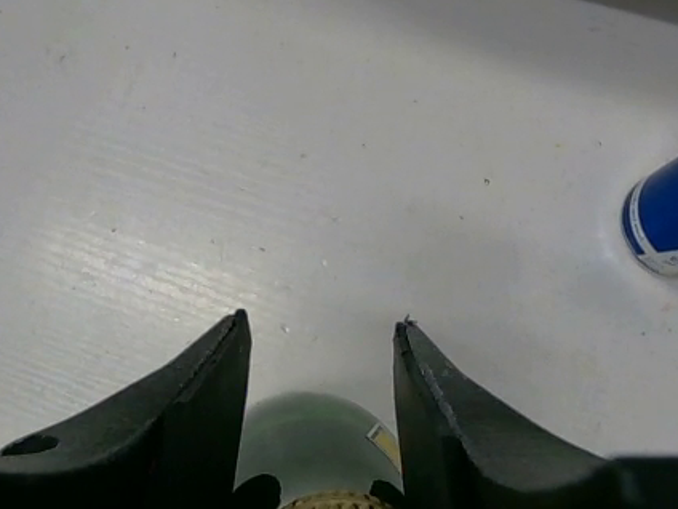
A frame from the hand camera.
Please tell me the depth of the point at 261,308 as seen from the camera. [inches] No need to be exact.
=> 11
Please tell me the depth of the point at 586,360 as seen from the camera. [inches] No need to be exact.
=> 11
Please tell me the depth of the point at 293,85 as seen from the camera. [inches] No need to be exact.
=> 12
Please tell me the depth of the point at 418,184 as seen from the camera. [inches] No need to be exact.
=> 12
